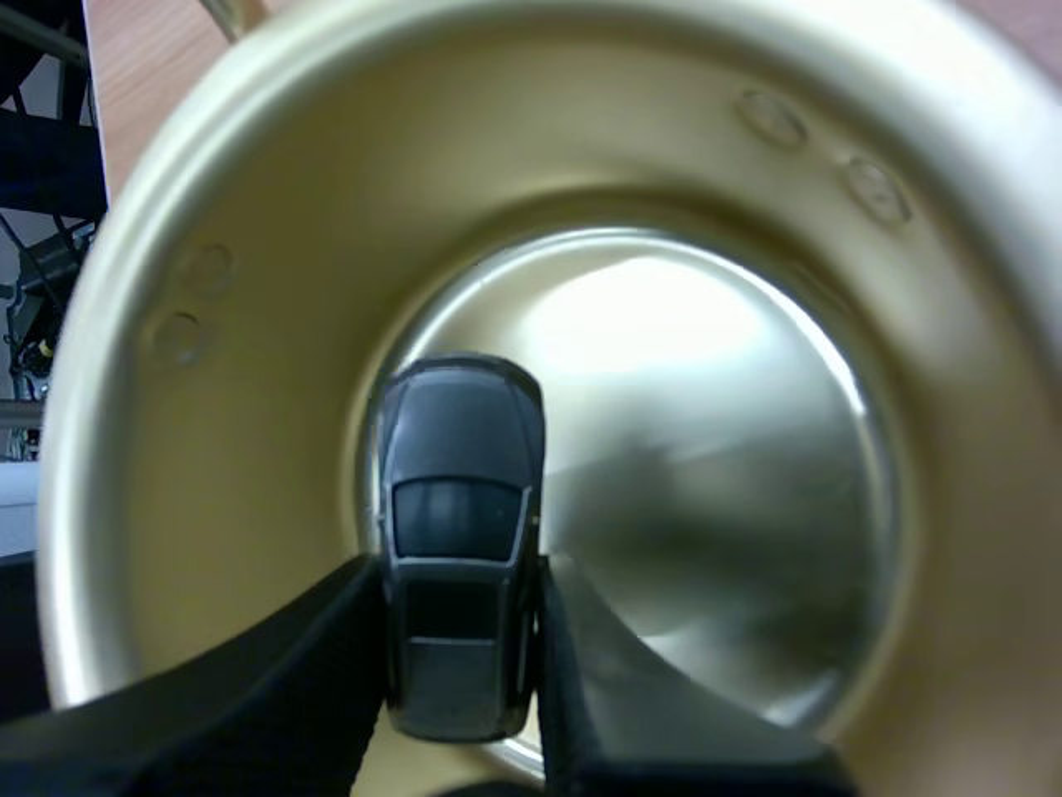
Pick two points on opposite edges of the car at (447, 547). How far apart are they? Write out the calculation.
Physical size ≈ 2.4 cm
Edge pixels: (382, 547), (538, 547)
Apparent size = 538 − 382 = 156 px
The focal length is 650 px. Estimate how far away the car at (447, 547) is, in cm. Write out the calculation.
Depth = focal length × physical size / apparent size = 650 × 2.4 / 156 = 10.0 cm
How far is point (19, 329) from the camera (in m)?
1.081
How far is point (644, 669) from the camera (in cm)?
7.4
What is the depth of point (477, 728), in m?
0.108
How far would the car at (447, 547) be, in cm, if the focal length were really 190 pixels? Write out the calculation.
Depth = focal length × physical size / apparent size = 190 × 2.4 / 156 = 2.9 cm
